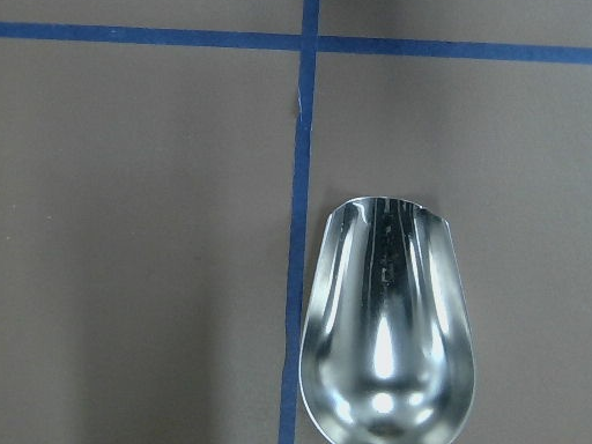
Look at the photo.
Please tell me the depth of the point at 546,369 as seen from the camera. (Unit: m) approx. 0.351m
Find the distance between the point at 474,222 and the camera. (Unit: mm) approx. 344mm
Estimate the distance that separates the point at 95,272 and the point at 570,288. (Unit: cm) approx. 30.2cm
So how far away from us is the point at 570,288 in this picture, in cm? approx. 34.9cm
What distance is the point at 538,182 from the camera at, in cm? approx. 34.5cm
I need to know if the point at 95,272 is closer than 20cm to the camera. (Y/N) N
